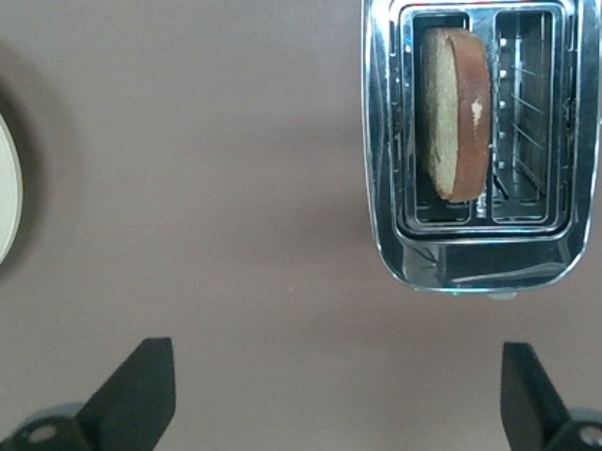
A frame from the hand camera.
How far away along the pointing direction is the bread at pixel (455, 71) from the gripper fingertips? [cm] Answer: about 15.9 centimeters
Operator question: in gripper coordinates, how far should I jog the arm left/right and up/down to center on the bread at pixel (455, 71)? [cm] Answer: right by 5.4 centimeters and up by 8.7 centimeters
